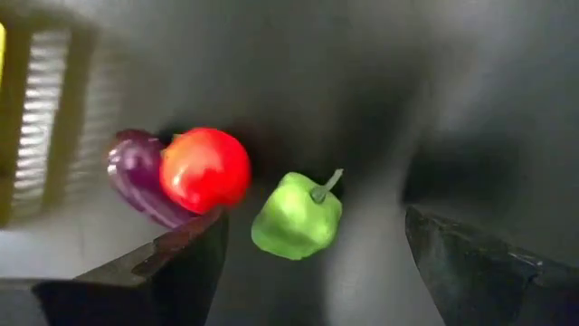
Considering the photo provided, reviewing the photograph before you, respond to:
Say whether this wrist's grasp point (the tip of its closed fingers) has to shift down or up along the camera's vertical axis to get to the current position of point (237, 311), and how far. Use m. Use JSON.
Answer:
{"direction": "down", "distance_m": 0.059}

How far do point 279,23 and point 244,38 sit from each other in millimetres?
15

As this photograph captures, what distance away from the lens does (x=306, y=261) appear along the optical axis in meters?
0.139

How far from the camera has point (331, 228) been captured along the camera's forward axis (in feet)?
0.349

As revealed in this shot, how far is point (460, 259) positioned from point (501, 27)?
79 millimetres

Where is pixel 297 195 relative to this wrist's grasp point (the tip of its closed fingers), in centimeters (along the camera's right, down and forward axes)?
(-0.8, -0.9, -0.5)

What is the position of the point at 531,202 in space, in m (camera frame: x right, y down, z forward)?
(0.092, 0.014, 0.111)

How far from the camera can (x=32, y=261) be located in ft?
0.591

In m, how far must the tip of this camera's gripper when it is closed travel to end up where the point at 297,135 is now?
0.035

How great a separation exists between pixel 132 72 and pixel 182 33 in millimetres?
31

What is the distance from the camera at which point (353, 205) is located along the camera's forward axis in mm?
126

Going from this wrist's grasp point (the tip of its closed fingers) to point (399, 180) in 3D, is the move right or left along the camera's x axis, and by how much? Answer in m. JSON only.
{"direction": "right", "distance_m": 0.034}

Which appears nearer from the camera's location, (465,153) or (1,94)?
(465,153)

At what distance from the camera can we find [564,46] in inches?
3.77

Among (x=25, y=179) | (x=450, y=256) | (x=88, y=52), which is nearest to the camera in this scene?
(x=450, y=256)

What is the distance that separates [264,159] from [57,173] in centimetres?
11.8

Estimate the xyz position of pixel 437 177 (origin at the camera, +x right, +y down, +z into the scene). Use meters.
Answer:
(0.058, 0.004, 0.115)

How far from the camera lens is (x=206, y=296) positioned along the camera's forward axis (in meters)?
0.086

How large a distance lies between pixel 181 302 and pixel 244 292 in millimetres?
88

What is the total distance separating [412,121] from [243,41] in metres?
0.074

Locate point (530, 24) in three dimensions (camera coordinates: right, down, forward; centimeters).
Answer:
(7.9, -4.7, 9.6)

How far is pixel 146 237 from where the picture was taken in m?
0.156

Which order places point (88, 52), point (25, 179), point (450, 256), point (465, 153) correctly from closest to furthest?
point (450, 256) → point (465, 153) → point (88, 52) → point (25, 179)

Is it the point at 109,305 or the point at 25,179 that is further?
the point at 25,179

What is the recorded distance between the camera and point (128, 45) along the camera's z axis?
128 millimetres

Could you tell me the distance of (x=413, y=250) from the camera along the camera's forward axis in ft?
0.328

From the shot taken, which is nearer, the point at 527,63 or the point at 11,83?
the point at 527,63
